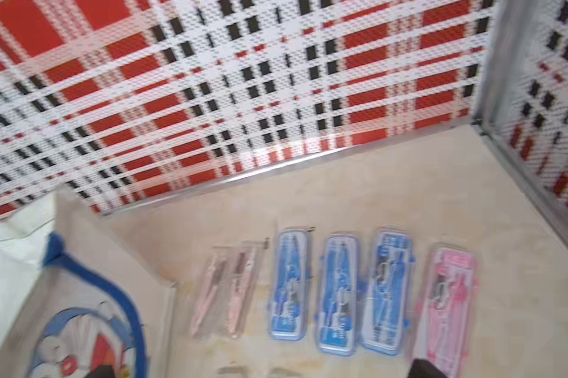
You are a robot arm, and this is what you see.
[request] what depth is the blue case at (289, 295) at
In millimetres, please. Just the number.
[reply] 430
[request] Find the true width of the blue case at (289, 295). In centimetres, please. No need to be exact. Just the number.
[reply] 5
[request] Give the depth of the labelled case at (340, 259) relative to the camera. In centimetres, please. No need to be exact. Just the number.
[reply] 44
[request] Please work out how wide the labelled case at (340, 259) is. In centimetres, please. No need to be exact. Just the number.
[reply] 5
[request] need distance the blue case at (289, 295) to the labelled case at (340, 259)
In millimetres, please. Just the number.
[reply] 87
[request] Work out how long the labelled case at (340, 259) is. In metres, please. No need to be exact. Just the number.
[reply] 0.17
